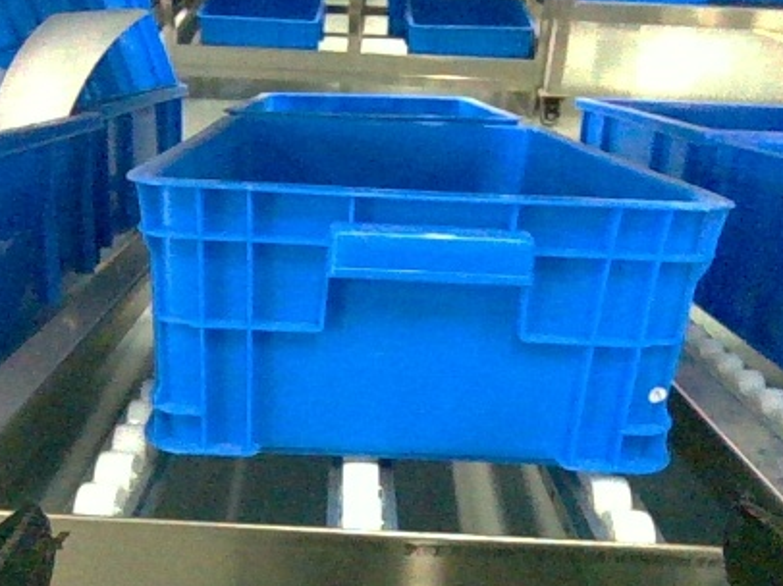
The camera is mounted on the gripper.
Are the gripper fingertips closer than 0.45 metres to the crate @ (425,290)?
yes

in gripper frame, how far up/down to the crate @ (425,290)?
down by 0.108 metres

